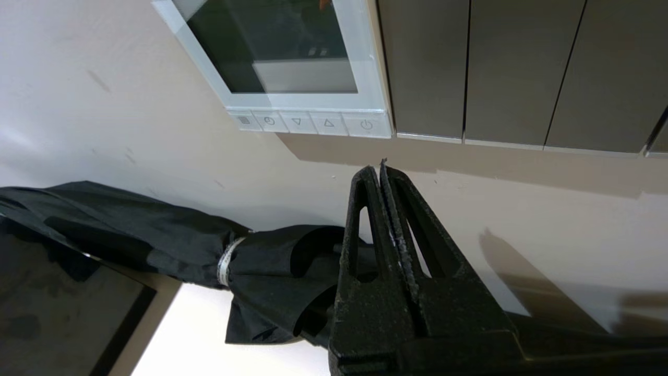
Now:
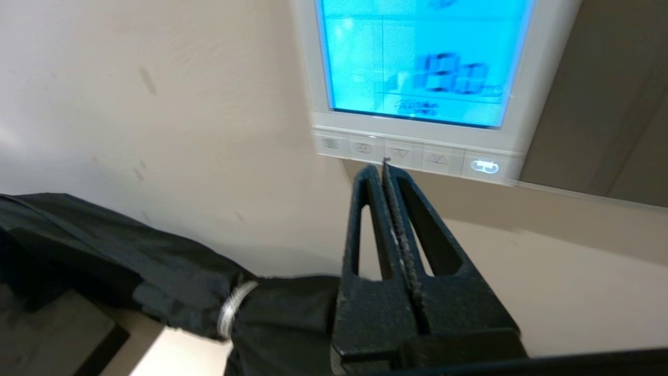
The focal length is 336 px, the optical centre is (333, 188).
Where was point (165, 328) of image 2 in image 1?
[182, 282]
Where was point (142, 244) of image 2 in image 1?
[148, 217]
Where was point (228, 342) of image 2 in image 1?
[228, 289]
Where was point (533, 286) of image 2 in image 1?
[465, 217]
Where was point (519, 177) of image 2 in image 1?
[393, 130]
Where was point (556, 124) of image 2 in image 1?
[402, 81]
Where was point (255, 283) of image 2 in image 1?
[243, 238]
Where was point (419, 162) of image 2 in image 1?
[313, 127]
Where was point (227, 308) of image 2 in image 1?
[222, 262]
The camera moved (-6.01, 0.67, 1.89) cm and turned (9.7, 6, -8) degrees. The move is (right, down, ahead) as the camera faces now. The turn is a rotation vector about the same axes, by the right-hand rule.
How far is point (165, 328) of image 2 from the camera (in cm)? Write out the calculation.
In image 1: (182, 282)
Lens distortion: small
Corrected for the turn = (182, 282) rotated by (-9.7, -6, 8) degrees = (109, 327)
Parallax in x = 109 - 165 = -56 px
Pixels from centre = 109 - 333 = -224 px
Depth = (focal length · move right - pixels from centre · move ahead) / parallax = (336 · (-6.01) - (-224) · 1.89) / (-56) = (-2019.36 - (-423.36)) / (-56) = -1596 / (-56) = 28.5 cm
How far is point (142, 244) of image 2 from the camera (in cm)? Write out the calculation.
In image 1: (148, 217)
Lens distortion: small
Corrected for the turn = (148, 217) rotated by (-9.7, -6, 8) degrees = (87, 248)
Parallax in x = 87 - 142 = -55 px
Pixels from centre = 87 - 333 = -246 px
Depth = (focal length · move right - pixels from centre · move ahead) / parallax = (336 · (-6.01) - (-246) · 1.89) / (-55) = (-2019.36 - (-464.94)) / (-55) = -1554.42 / (-55) = 28.3 cm
